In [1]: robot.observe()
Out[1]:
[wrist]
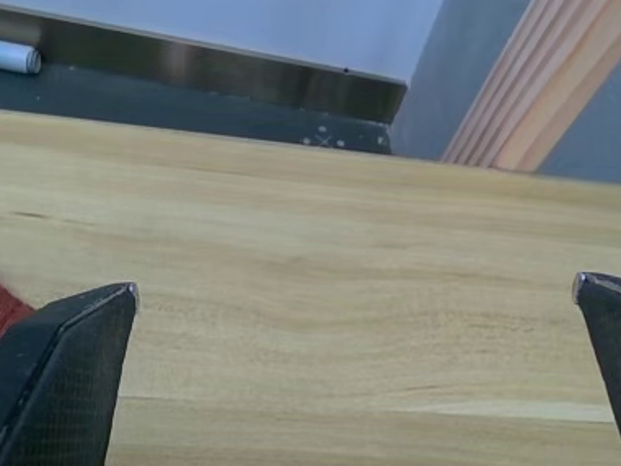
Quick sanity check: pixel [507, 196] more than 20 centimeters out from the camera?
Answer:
yes
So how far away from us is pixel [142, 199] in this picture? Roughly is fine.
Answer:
23 centimeters
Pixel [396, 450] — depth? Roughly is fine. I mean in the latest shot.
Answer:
18 centimeters
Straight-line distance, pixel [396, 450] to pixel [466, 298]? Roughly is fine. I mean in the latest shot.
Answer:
6 centimeters
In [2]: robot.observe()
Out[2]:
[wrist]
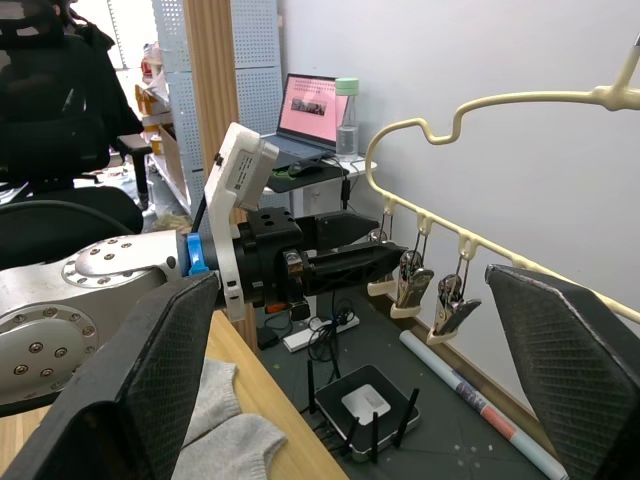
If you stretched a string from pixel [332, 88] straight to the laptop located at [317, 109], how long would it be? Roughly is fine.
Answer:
10 centimeters
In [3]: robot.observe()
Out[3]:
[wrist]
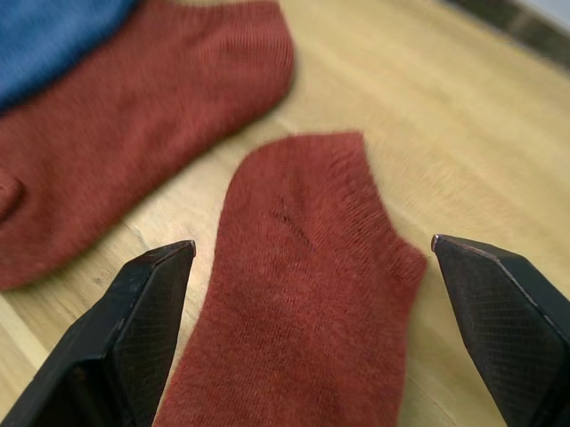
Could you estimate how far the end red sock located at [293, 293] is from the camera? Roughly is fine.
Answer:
13 centimeters
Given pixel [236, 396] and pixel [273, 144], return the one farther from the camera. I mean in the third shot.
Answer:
pixel [273, 144]
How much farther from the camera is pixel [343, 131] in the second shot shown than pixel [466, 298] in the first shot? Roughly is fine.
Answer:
110 centimeters
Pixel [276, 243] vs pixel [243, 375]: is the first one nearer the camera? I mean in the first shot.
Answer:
no
